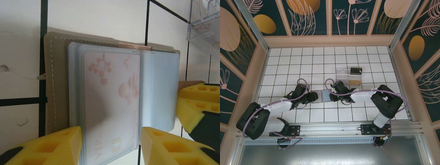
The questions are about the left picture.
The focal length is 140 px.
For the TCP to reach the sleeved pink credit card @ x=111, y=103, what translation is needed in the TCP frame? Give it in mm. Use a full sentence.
The sleeved pink credit card @ x=111, y=103 is 0 mm to the right, 11 mm up and 20 mm forward.
